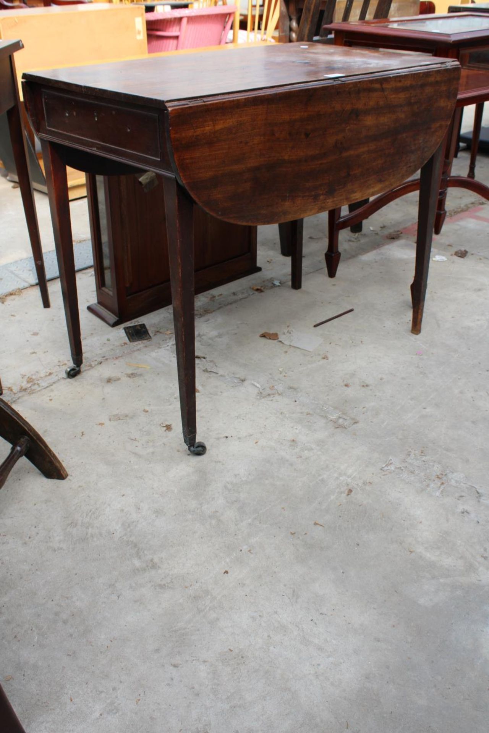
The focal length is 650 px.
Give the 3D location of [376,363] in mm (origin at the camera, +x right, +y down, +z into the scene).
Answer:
(428, -9, 2113)

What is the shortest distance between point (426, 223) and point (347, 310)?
0.47 metres

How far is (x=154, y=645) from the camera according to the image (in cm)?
121

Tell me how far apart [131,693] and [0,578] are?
0.40m

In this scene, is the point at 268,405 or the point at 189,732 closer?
the point at 189,732

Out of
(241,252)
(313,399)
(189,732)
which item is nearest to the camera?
(189,732)

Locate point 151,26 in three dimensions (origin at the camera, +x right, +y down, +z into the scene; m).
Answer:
(-0.66, -2.42, 4.64)

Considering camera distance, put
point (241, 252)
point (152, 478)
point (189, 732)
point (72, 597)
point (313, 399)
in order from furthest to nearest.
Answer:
point (241, 252), point (313, 399), point (152, 478), point (72, 597), point (189, 732)

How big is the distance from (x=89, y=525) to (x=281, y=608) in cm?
48

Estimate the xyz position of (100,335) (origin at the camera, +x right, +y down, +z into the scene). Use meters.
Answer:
(-0.51, -0.11, 2.29)

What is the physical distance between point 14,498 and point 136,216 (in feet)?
3.52

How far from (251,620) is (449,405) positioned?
0.94 metres

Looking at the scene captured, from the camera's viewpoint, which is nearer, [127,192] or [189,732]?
[189,732]

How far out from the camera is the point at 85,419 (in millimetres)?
1844

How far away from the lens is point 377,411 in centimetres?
188

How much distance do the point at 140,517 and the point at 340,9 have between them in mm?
2867

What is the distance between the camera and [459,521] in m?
1.49

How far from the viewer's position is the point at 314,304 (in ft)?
8.20

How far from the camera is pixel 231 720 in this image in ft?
3.56

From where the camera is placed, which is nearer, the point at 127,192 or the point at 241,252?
the point at 127,192

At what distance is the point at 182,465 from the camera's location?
5.49ft

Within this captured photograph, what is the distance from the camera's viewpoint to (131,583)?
1339 millimetres

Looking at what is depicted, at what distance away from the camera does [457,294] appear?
254 centimetres
